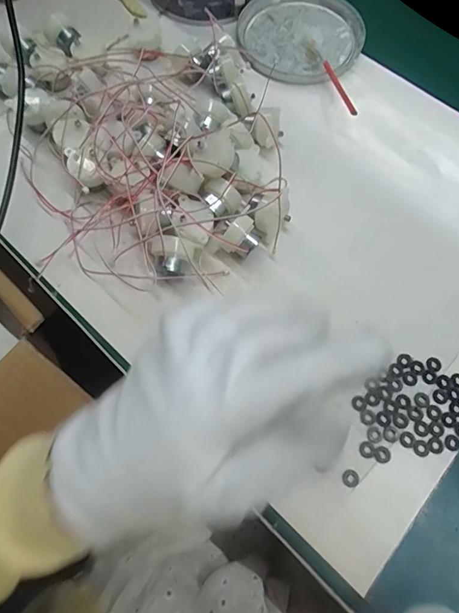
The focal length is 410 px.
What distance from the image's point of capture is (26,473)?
222 millimetres

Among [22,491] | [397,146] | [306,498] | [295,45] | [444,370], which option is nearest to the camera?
[22,491]

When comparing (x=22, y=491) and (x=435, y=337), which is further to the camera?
(x=435, y=337)

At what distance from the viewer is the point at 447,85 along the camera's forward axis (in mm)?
881

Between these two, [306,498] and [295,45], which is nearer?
[306,498]

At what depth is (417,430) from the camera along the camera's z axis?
0.926 feet

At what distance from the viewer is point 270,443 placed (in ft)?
0.551

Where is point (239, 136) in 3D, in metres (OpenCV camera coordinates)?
(0.008, -0.140, 0.334)

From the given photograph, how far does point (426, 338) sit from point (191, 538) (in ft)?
0.876

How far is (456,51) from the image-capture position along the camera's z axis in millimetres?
841

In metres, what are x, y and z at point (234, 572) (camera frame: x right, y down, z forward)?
(0.004, 0.226, 0.358)

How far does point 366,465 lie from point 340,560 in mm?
58

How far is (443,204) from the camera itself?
0.350 metres

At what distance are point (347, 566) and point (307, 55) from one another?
1.457 feet

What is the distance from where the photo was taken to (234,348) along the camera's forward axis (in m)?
0.183

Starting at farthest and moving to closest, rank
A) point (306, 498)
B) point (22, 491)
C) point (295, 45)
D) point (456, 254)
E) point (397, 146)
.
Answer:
1. point (295, 45)
2. point (397, 146)
3. point (456, 254)
4. point (306, 498)
5. point (22, 491)

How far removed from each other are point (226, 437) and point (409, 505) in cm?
17.0

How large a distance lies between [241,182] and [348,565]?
10.76 inches

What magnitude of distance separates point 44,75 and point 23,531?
14.23 inches

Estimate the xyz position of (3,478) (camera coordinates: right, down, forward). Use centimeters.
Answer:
(-11.8, 8.9, 22.0)

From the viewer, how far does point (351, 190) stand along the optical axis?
35.5 cm

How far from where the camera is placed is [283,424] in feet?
0.550
